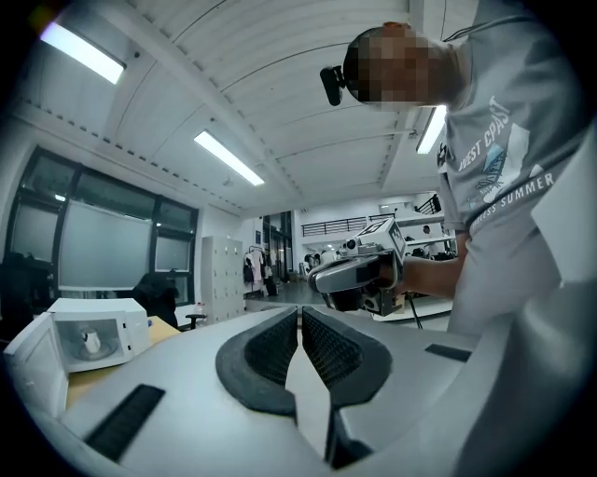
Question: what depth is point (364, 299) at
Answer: The camera is 208 millimeters from point (364, 299).

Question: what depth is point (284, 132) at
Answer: The camera is 1660 millimeters from point (284, 132).

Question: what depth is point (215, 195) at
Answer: The camera is 3126 millimeters from point (215, 195).

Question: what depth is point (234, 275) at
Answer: The camera is 3061 millimeters from point (234, 275).

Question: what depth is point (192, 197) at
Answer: The camera is 2577 millimeters from point (192, 197).

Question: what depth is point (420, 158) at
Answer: The camera is 1976 millimeters from point (420, 158).

